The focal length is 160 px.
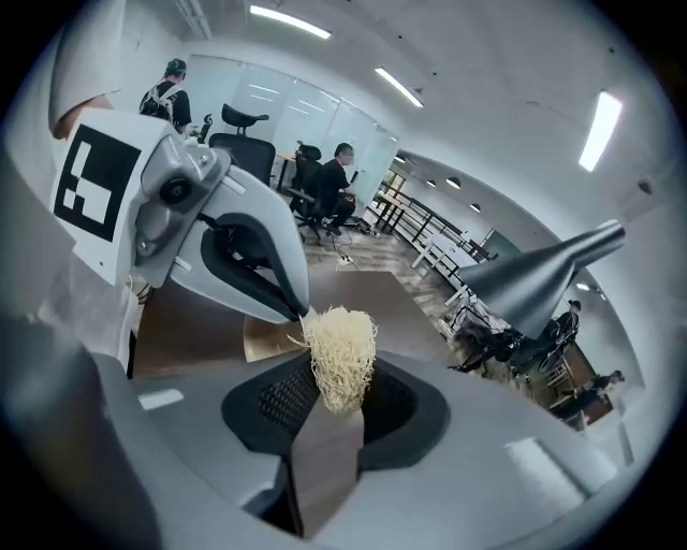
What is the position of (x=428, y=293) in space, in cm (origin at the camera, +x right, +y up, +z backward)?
(137.1, -38.9, -236.4)

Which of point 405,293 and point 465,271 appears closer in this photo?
point 465,271

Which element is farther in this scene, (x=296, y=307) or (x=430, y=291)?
(x=430, y=291)

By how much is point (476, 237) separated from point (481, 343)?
2972 millimetres

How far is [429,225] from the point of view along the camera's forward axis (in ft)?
12.056

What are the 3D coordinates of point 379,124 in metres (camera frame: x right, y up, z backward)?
(0.927, 3.587, -3.157)

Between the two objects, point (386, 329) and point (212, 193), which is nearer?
point (212, 193)

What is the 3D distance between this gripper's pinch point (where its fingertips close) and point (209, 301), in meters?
0.316

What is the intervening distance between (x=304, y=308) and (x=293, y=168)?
3738 millimetres

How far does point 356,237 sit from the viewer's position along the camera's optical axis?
9.100 ft

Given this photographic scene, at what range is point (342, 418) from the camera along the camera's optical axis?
22.5 centimetres

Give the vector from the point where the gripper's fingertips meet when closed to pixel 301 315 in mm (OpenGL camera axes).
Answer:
(-25, 17, -16)

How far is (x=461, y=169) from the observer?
2616 millimetres

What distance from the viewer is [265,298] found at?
11.1cm

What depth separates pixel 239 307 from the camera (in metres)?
0.106

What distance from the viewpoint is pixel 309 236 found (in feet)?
7.101

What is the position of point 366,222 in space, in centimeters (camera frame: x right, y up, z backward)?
(51.5, 97.1, -329.9)

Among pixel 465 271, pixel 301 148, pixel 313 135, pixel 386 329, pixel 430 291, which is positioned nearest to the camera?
pixel 465 271

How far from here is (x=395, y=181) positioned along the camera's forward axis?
4.600m

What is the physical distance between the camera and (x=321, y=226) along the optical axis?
7.469 ft

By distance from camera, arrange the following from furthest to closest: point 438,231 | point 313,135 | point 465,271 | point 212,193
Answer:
1. point 438,231
2. point 313,135
3. point 465,271
4. point 212,193

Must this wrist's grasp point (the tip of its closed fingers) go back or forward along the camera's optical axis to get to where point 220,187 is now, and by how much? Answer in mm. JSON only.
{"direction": "back", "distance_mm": 23}

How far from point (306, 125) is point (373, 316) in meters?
4.029

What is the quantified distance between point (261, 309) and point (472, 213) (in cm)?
493.9

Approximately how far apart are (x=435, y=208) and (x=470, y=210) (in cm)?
100.6

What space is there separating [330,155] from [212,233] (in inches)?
169.56

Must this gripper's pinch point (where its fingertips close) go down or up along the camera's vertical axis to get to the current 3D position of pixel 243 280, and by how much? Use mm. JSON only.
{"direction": "up", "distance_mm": 45}
